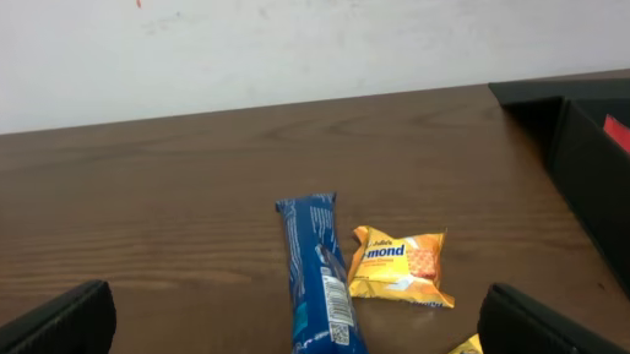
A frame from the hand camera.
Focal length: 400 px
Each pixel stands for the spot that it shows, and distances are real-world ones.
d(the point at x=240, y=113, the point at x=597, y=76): 52.8 centimetres.
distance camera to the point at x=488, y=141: 47.0 centimetres.
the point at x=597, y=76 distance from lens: 59.6 centimetres.
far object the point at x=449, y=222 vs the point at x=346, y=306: The point at x=449, y=222.
